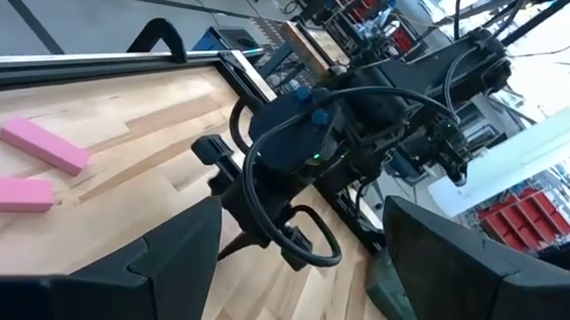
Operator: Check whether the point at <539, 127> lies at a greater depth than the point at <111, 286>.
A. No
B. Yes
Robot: B
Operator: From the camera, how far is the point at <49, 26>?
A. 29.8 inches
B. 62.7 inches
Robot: B
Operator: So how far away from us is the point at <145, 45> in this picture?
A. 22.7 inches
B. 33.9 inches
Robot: A
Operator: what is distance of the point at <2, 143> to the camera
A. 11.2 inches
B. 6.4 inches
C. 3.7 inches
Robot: A
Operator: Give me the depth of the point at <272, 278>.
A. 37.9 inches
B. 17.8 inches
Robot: B
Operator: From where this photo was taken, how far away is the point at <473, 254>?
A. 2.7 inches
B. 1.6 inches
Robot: A
